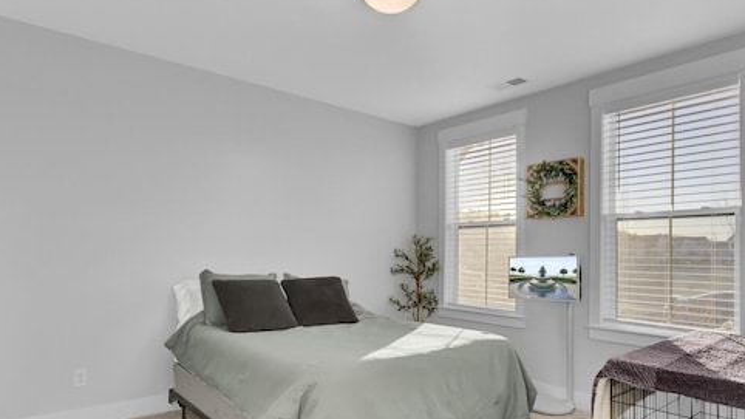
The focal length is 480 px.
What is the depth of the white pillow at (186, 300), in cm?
357.2
